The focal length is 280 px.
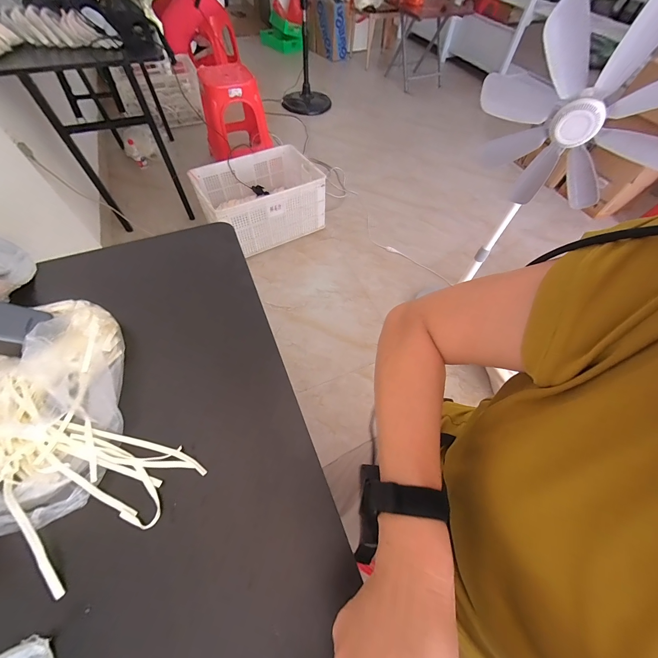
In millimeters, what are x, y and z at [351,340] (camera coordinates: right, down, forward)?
(105, 53, 1310)

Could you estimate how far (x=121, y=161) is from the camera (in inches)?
80.17

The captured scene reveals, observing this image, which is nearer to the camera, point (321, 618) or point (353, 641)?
point (353, 641)

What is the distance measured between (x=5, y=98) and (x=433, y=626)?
6.094 ft

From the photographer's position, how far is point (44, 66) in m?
1.084

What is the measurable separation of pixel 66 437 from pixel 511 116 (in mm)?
1019

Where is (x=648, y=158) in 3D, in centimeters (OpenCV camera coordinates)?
(66.6, -35.5, 59.0)

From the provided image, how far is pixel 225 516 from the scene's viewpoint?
31.3 cm

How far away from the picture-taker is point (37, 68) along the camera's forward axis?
106.2 cm

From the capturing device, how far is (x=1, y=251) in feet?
1.559

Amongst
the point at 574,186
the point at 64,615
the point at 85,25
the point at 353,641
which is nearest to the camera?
the point at 353,641

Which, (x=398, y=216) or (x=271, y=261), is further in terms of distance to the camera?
(x=398, y=216)

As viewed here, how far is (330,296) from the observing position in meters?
1.453

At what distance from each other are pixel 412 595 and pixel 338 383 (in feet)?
3.340

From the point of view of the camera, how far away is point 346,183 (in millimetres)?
1985

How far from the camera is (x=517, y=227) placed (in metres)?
1.621

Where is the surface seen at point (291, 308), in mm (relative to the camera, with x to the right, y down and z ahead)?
(-189, -102, 1429)

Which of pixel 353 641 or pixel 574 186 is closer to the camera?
pixel 353 641

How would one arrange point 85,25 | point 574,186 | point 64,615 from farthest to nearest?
point 85,25 > point 574,186 > point 64,615

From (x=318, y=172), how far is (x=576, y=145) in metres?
1.204

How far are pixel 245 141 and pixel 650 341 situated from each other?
273.0 centimetres

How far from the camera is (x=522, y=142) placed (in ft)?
2.257

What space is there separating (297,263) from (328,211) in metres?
0.429
